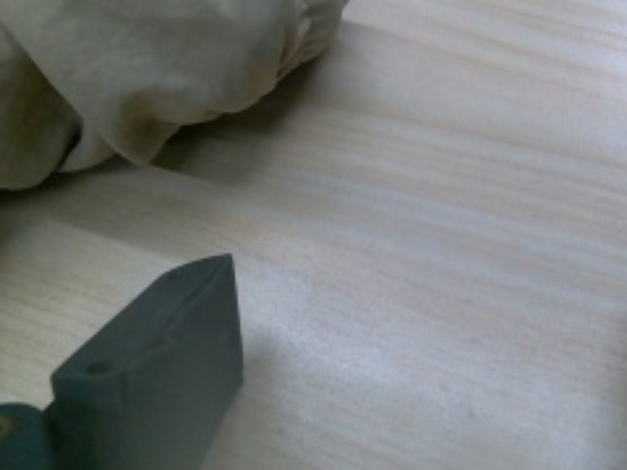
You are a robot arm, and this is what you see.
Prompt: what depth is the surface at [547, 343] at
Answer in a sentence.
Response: The depth is 10.2 cm.

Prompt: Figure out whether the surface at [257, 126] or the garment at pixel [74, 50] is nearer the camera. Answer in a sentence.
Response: The garment at pixel [74, 50] is nearer.

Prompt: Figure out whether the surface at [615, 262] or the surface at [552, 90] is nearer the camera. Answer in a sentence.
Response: The surface at [615, 262] is in front.

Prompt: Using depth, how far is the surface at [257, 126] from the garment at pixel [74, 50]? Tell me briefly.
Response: ~4.0 cm

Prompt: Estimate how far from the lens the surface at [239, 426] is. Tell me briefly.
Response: About 10.3 cm from the camera.

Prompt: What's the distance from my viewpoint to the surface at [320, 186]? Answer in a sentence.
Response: I'd estimate 12.7 cm.

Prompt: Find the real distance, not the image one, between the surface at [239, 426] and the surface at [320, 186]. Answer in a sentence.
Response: It comes to 5.3 cm.

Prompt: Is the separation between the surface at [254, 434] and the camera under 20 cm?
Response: Yes

